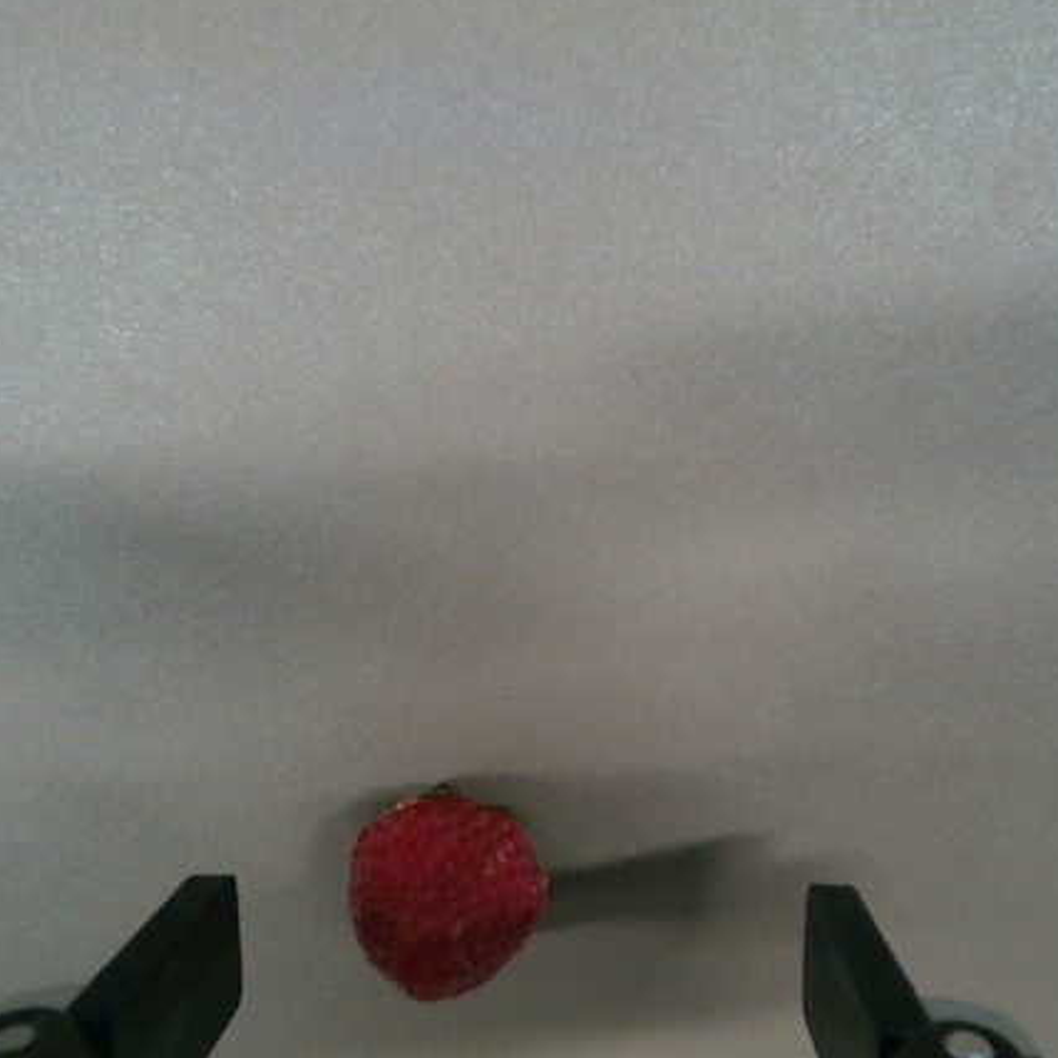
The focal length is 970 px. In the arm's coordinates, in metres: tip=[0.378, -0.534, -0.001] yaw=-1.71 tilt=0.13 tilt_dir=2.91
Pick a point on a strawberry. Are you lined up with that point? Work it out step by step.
Strawberry: at (445, 880)
Where the gripper would land: (523, 938)
Gap right in the image ≈ -0.010 m
Gap up in the image ≈ 0.018 m
Image right, in the arm's axes = (cos(yaw), sin(yaw)) = (cos(-1.71), sin(-1.71)) = (-0.139, -0.990)
Image up, in the arm's axes = (-sin(yaw), cos(yaw)) = (0.990, -0.139)
Move = gap right × image right + gap up × image up = -0.010 × (-0.139, -0.990) + 0.018 × (0.990, -0.139) = (0.019, 0.007) m
Goal = tip + move = (0.378, -0.534) + (0.019, 0.007) = (0.397, -0.527) m
Distance to move = √(0.019² + 0.007²) = 0.02025 m
Lined up (within 0.02 m)? 0.02025 ≥ 0.02, so no
